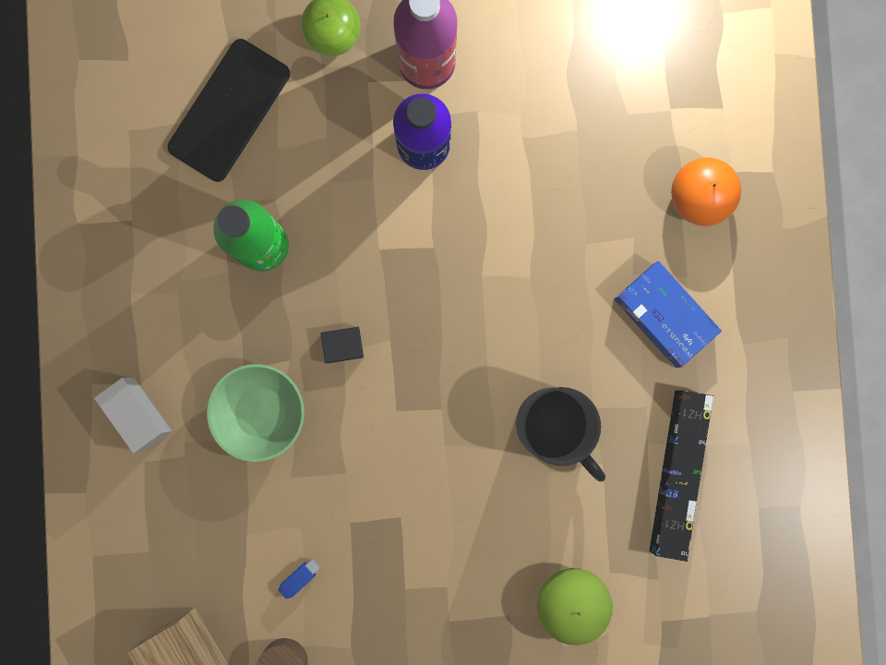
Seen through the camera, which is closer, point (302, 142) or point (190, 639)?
point (190, 639)

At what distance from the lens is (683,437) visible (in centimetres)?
118.8

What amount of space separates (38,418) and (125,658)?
52.4 cm

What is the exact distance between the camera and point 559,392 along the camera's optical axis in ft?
4.025

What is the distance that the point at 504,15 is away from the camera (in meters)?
1.255

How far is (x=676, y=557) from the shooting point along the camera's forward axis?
1180 mm

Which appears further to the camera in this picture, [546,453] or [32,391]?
[32,391]

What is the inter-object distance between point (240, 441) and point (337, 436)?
0.109 meters

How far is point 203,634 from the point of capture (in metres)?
1.193

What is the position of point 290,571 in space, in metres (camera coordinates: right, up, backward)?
(-0.172, -0.269, -1.219)

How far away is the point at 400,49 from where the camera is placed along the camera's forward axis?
3.773 feet

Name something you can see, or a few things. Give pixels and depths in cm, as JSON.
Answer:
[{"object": "bowl", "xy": [256, 413], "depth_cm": 122.5}, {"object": "box", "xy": [667, 315], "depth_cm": 120.1}]

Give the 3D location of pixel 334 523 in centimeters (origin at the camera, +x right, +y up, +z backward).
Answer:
(-12.3, -21.6, -122.2)

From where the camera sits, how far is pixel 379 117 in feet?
4.096

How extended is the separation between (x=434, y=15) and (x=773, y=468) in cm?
62.6

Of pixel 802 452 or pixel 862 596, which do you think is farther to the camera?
pixel 862 596

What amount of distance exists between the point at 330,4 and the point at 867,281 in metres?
1.184

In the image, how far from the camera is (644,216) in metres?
1.243
